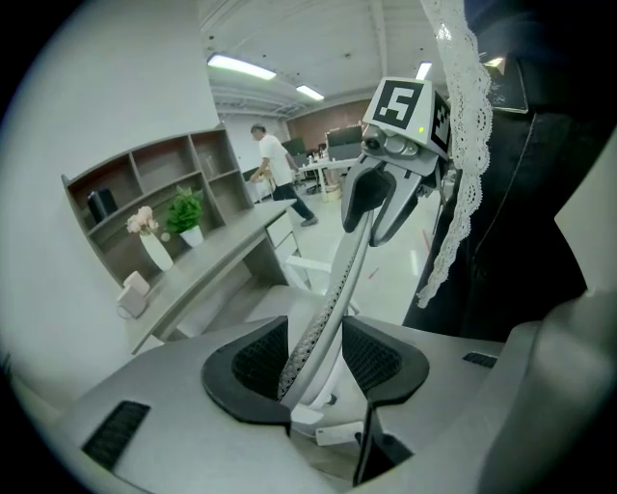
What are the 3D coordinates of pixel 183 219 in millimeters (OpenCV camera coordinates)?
(-569, -121, 521)

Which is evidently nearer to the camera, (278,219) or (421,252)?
(278,219)

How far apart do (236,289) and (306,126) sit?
236.41 inches

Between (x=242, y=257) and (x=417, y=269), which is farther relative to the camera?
(x=417, y=269)

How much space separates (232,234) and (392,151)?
69.6 centimetres

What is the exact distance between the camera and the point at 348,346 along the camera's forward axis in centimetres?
10.1

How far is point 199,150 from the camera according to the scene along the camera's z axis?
0.66 metres

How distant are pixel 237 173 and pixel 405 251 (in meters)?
1.57

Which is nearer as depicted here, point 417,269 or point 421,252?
point 417,269

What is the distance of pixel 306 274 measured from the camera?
3.778 ft

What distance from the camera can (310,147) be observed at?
4.95 m

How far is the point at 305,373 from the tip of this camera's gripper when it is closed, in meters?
0.05

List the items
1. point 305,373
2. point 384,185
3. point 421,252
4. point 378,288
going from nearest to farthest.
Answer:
point 305,373, point 384,185, point 378,288, point 421,252

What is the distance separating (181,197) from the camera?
50.9cm

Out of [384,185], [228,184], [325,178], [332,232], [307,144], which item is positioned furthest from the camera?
[307,144]

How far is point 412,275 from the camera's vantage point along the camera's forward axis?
3.410 feet

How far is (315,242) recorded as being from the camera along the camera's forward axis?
180.4cm

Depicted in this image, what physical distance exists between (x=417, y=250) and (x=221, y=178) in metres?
1.76

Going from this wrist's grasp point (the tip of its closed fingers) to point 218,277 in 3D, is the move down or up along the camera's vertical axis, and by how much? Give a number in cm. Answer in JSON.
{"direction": "down", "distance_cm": 6.6}

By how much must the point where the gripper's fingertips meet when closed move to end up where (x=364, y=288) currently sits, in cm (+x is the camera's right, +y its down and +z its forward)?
(41.4, 27.4, 97.6)

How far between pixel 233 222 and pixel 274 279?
455 mm

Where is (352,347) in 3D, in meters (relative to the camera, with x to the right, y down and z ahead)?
(0.032, 0.078, 0.097)

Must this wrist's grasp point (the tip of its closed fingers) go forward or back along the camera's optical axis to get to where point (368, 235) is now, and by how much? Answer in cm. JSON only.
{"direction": "forward", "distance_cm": 5.2}

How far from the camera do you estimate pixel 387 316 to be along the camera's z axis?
845 millimetres

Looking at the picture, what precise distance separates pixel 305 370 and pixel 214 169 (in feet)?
3.58

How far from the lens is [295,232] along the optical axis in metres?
2.15

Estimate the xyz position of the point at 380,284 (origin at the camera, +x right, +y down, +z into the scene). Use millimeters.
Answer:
(545, 299, 1070)
